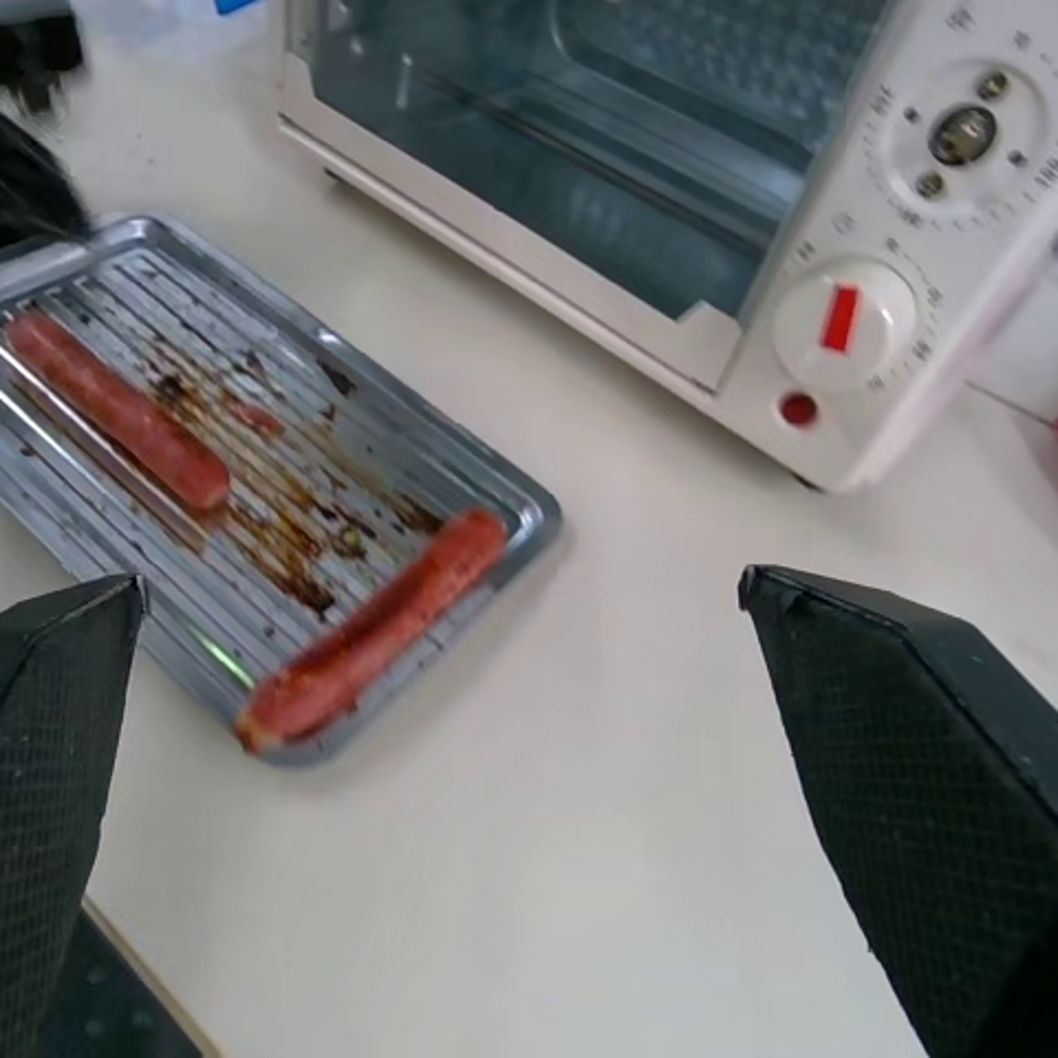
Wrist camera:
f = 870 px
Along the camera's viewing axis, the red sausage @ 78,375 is 32.6 cm out.
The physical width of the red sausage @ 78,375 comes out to 1.9 cm.
